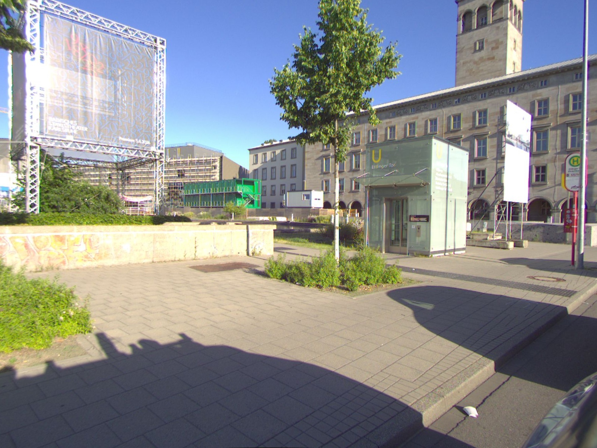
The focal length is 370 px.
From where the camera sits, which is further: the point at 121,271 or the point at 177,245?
the point at 177,245

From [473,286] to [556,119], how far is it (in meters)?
52.1

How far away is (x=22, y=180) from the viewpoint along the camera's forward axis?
14.2 meters

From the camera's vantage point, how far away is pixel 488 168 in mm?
54490

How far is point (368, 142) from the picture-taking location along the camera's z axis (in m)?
15.4

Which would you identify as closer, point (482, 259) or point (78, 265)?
point (78, 265)

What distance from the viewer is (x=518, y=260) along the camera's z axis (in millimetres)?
13359

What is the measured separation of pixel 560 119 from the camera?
48.9m

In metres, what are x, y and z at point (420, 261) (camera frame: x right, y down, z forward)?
(3.72, 1.10, 11.66)

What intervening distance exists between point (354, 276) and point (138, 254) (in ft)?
17.4

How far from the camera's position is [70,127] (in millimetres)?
13386

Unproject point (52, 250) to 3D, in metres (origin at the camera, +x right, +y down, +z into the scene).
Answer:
(-5.28, 0.54, 7.56)

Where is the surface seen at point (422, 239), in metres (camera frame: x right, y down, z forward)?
(4.51, 0.53, 13.91)

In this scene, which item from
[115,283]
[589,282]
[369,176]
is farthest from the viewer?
[369,176]

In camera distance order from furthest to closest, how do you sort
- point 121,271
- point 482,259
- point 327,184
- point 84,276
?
point 327,184, point 482,259, point 121,271, point 84,276

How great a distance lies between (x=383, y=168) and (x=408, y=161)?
3.52 feet

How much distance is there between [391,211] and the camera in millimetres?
15225

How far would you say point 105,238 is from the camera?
838 centimetres

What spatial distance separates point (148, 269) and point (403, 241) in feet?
33.5

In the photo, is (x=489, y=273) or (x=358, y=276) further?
(x=489, y=273)

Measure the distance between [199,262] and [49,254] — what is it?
3326 millimetres

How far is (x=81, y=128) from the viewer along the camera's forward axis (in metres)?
13.6

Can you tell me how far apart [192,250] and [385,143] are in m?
8.84
